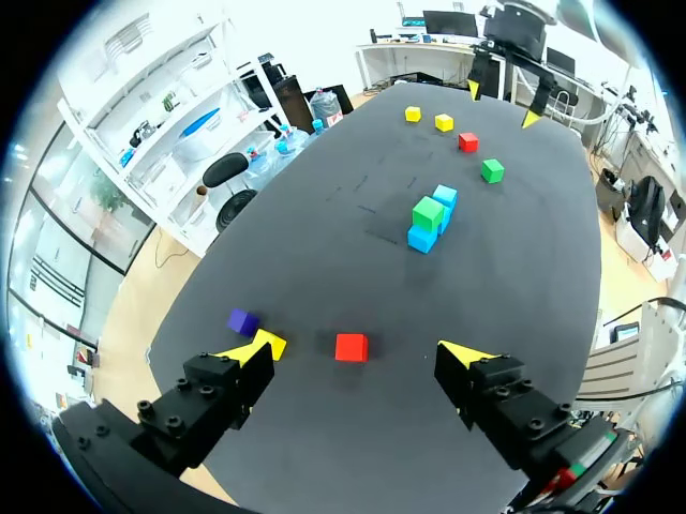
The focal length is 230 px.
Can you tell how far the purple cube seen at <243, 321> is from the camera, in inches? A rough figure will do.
It's 11 in away.

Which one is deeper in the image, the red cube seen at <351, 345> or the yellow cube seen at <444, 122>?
The yellow cube, by depth.

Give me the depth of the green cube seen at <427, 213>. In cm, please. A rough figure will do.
About 26 cm from the camera.

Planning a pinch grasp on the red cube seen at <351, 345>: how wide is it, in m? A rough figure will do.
Something like 0.03 m.

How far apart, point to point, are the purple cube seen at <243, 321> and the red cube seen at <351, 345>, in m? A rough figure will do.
0.15 m

